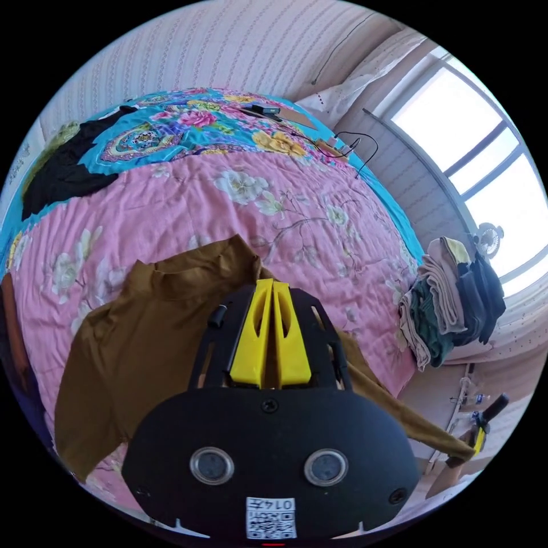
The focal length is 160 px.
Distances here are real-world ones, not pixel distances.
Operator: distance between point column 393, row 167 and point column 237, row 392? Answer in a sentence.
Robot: They're about 186.0 centimetres apart.
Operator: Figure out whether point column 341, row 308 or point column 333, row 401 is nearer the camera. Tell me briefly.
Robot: Closer: point column 333, row 401
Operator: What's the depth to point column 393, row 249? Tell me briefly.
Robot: 55.8 centimetres from the camera.
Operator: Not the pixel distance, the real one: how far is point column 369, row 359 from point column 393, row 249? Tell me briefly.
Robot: Around 46.9 centimetres.
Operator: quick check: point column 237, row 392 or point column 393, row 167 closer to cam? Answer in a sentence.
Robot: Point column 237, row 392 is nearer the lens.
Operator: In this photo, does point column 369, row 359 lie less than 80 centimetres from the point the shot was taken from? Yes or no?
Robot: Yes.
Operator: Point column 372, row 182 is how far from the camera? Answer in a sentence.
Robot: That's 72.4 centimetres.
